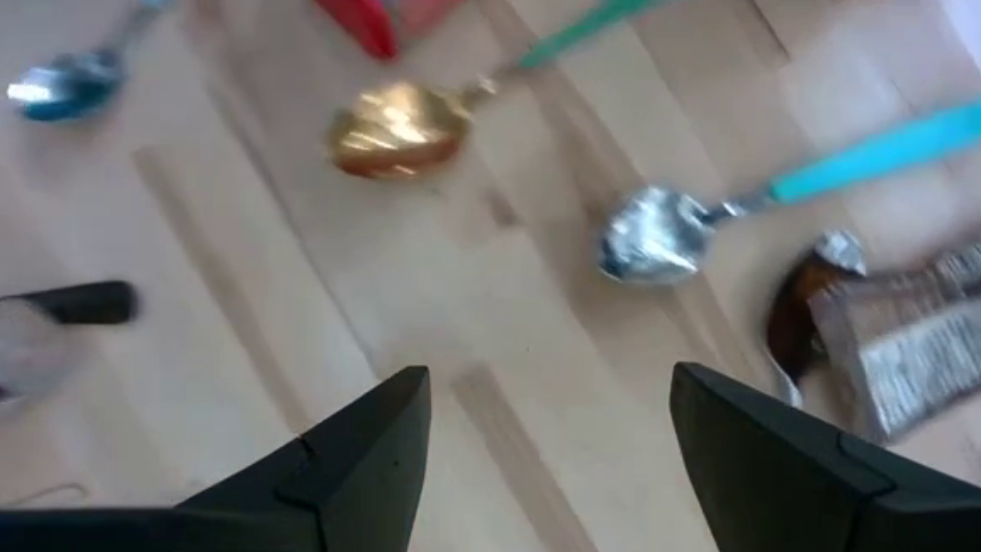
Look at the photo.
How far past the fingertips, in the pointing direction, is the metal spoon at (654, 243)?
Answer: 12.7 cm
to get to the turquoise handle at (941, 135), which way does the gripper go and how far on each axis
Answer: right 17.8 cm, up 3.9 cm, forward 15.4 cm
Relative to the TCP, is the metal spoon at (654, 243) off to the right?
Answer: yep
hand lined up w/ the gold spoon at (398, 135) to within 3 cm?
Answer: nope
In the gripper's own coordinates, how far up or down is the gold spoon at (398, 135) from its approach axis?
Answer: up 4.0 cm
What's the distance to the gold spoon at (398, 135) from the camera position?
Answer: 21.6 cm
